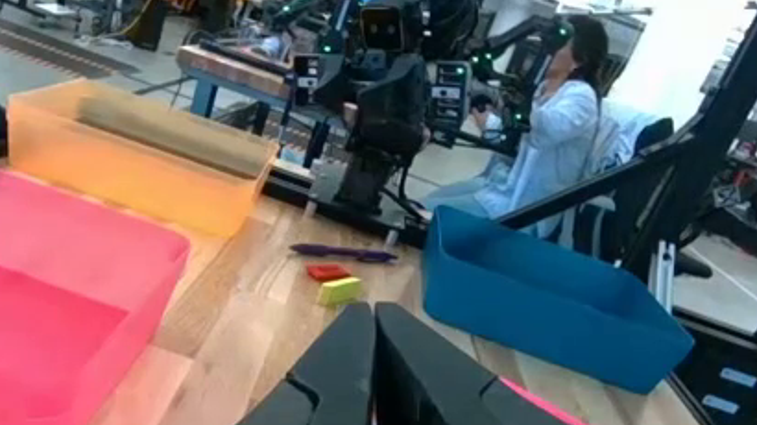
To be in line with the yellow-green eraser, the fingertips should slide 0.3 cm left.
The fingertips would come level with the yellow-green eraser after a forward move of 39.7 cm.
